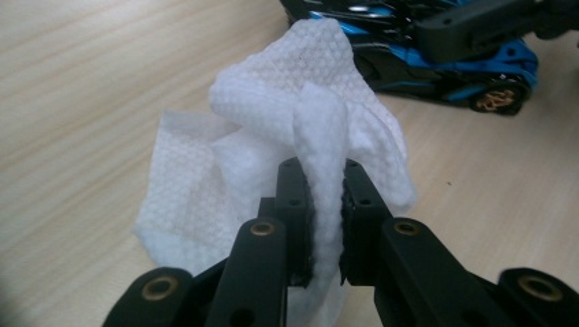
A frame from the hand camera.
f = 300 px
Check whether the camera can see a white wet wipe. Yes or no?
Answer:
yes
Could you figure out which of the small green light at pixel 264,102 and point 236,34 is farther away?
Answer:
not in view
